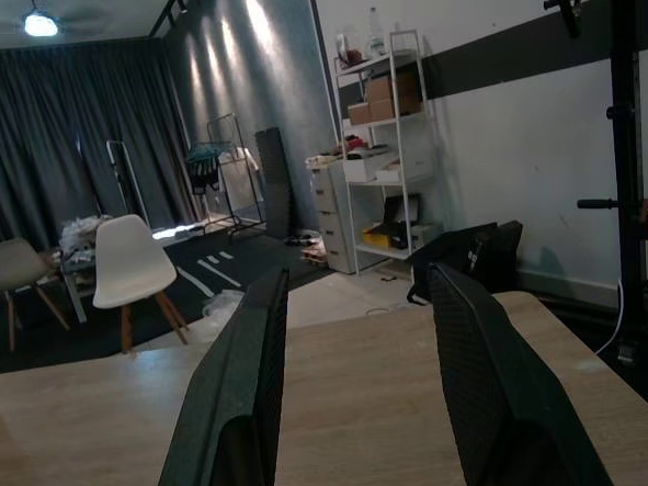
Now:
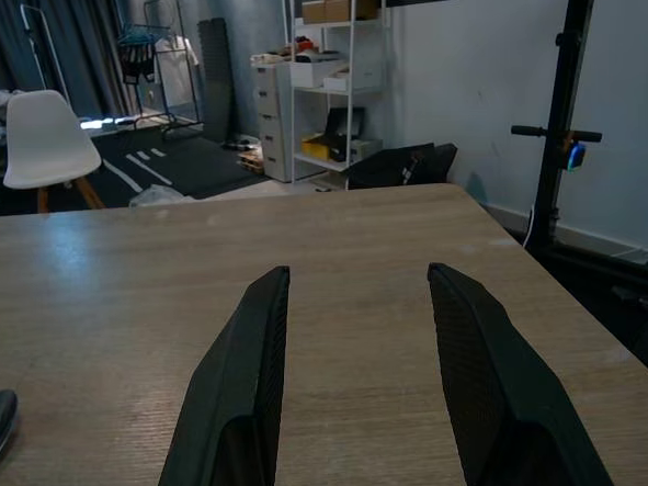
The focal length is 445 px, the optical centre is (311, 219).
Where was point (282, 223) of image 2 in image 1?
[350, 350]
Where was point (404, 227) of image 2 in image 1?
hidden
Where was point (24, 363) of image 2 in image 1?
out of view
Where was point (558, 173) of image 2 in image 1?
[641, 244]
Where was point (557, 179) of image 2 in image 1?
[641, 250]
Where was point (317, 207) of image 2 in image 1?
[384, 328]
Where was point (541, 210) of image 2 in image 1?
[629, 284]
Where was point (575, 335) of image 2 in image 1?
out of view
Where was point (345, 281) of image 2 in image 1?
[421, 419]
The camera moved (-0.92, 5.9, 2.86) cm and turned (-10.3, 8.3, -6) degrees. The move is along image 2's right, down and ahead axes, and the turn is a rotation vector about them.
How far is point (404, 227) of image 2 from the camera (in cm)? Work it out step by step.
Match in image 1: hidden, so can't triangulate
Depth ≈ 53.5 cm
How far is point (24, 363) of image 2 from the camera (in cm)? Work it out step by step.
Match in image 1: out of view, so can't triangulate
Depth ≈ 35.1 cm
